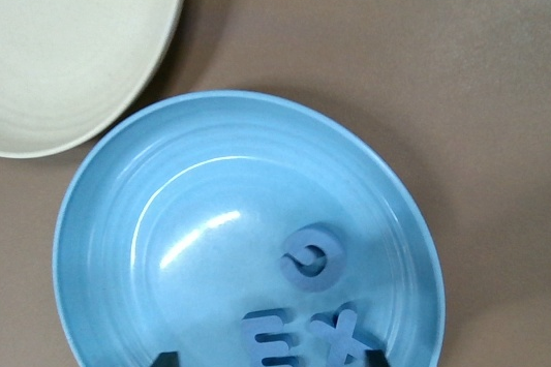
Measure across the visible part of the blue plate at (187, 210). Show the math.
Real span ≈ 18.7 cm
Opposite edges: (54, 277), (440, 277)
Apparent span = 440 − 54 = 386 px
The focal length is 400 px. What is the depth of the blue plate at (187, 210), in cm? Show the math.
Distance = focal length × real span ÷ apparent span = 400 × 18.7 ÷ 386 = 19.4 cm
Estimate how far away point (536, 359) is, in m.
0.195
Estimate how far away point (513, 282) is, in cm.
19.0
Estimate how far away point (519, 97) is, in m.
0.174
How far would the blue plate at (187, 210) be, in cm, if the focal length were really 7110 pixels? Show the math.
Distance = focal length × real span ÷ apparent span = 7110 × 18.7 ÷ 386 = 344.4 cm
